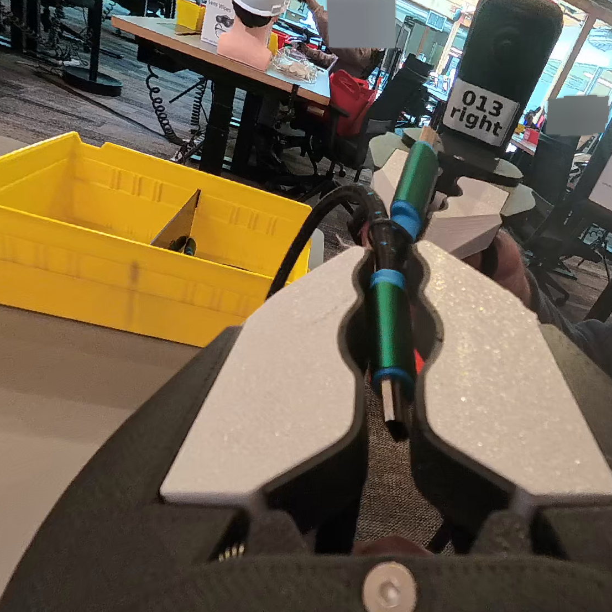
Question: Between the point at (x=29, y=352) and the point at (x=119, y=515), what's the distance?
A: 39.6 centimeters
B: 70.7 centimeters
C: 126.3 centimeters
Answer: A

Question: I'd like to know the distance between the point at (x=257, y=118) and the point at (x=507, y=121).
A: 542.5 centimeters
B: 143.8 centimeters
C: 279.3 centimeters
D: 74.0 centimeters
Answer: C

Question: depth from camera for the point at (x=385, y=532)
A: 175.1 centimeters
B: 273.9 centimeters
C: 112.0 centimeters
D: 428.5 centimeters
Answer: C

